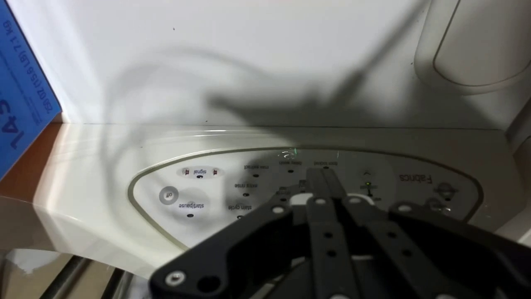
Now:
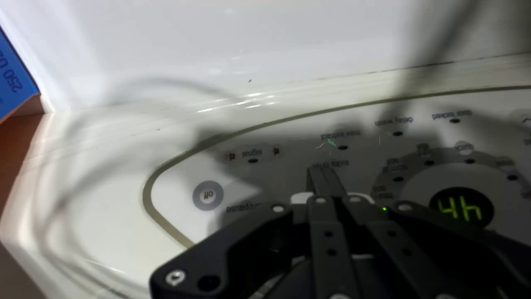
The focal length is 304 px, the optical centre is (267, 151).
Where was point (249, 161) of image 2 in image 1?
[197, 176]
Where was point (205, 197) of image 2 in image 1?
[166, 196]
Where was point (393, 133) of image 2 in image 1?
[288, 171]
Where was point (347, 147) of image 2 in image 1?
[258, 175]
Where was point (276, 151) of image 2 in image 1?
[215, 172]
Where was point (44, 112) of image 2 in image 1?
[62, 122]
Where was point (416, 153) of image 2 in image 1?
[298, 185]
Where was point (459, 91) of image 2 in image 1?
[335, 148]
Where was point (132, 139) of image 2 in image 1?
[123, 151]
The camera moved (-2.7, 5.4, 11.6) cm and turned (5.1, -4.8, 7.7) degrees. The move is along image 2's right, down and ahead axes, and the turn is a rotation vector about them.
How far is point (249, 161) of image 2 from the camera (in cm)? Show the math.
Match in image 1: (197, 176)
Lens distortion: small
With the camera's turn undone = (197, 176) rotated by (-5.1, 4.8, -7.7) degrees = (228, 210)
Parallax in y = 210 - 161 = 49 px
Pixels from centre = 210 - 151 = 59 px
Depth = (focal length * move down - pixels from centre * move ahead) / parallax = (304 * 5.4 - 59 * 11.6) / 49 = (1641.6 - 684.4) / 49 = 957.2 / 49 = 19.5 cm
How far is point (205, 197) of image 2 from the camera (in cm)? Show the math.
Match in image 1: (166, 196)
Lens distortion: small
With the camera's turn undone = (166, 196) rotated by (-5.1, 4.8, -7.7) degrees = (201, 234)
Parallax in y = 234 - 197 = 37 px
Pixels from centre = 234 - 151 = 83 px
Depth = (focal length * move down - pixels from centre * move ahead) / parallax = (304 * 5.4 - 83 * 11.6) / 37 = (1641.6 - 962.8) / 37 = 678.8 / 37 = 18.3 cm
